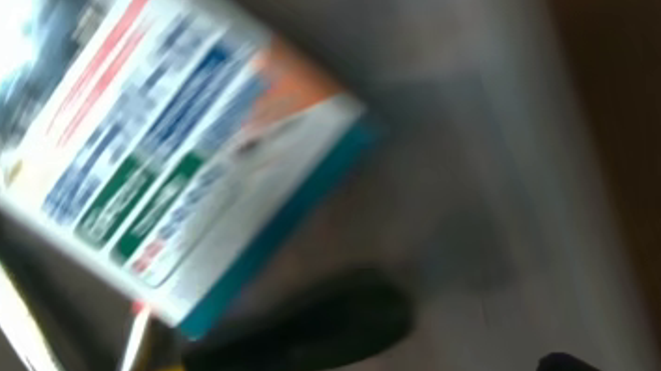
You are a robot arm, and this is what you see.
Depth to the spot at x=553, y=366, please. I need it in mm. 97 mm
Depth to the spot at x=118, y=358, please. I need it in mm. 205 mm
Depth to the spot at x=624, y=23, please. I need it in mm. 228 mm
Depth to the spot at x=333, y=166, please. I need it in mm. 169 mm
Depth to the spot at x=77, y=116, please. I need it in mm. 150 mm
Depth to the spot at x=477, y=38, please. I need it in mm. 216 mm
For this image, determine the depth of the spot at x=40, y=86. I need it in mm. 147 mm
